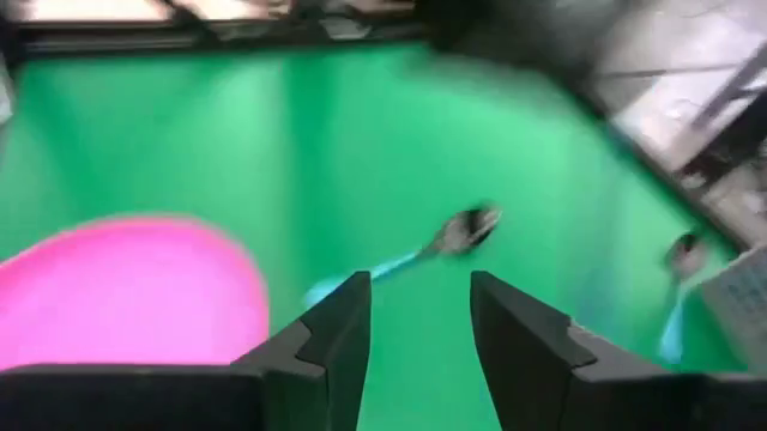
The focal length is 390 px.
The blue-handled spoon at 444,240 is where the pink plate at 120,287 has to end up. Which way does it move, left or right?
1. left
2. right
2.
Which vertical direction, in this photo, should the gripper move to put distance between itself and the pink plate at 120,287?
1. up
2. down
1.
